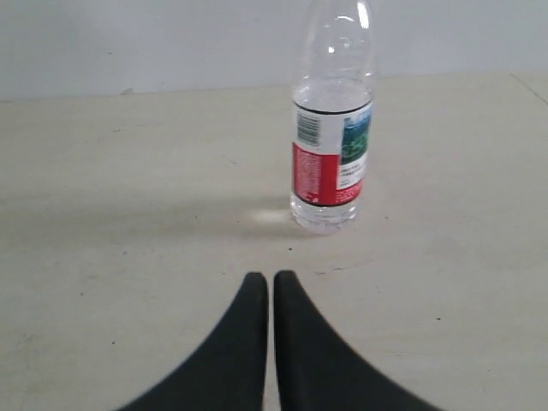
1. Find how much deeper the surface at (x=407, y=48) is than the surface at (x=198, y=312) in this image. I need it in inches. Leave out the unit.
12.1
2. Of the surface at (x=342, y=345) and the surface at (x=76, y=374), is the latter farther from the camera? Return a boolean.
true
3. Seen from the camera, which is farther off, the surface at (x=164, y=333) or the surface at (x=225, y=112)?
surface at (x=225, y=112)
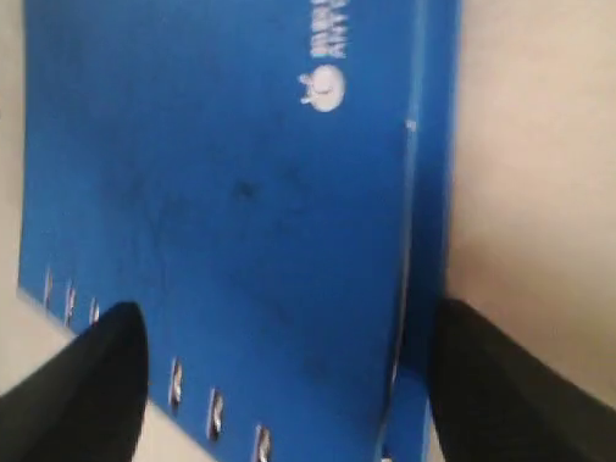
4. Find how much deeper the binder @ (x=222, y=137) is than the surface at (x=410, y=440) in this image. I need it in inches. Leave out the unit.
0.8
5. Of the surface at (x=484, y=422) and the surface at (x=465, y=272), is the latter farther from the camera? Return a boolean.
true
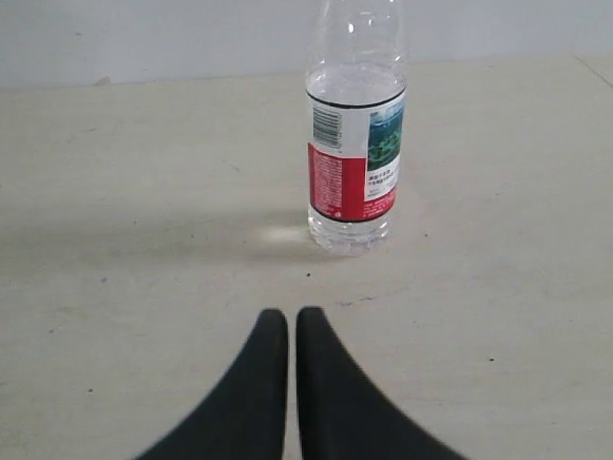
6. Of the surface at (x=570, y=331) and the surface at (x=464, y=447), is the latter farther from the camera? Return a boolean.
false
